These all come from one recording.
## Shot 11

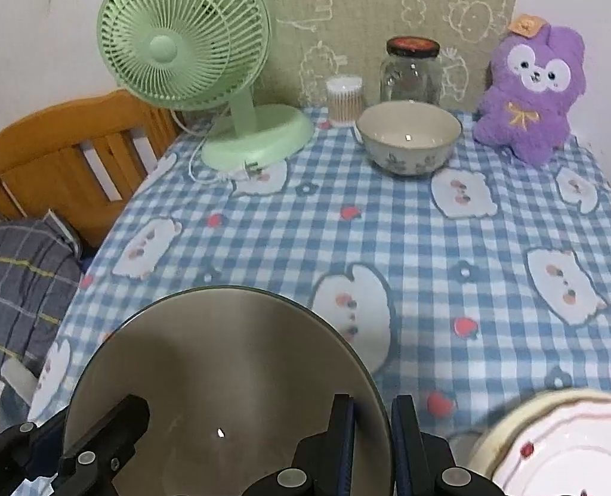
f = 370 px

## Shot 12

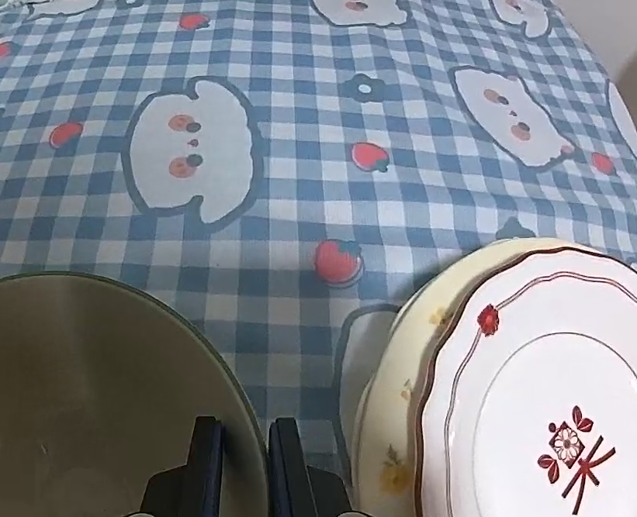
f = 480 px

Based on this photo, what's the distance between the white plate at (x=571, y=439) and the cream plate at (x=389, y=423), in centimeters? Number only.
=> 9.5
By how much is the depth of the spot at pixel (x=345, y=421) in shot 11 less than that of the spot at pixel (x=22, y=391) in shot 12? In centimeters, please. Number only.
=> 3.9
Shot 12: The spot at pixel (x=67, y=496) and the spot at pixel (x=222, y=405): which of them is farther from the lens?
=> spot at pixel (x=67, y=496)
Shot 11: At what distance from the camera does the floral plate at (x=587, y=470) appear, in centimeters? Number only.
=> 16.7
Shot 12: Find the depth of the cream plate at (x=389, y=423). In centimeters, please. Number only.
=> 16.1
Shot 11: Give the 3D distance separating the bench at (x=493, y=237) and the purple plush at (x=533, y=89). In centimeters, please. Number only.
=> 23.0
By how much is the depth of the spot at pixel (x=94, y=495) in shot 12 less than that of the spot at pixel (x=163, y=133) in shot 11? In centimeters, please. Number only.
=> 50.5
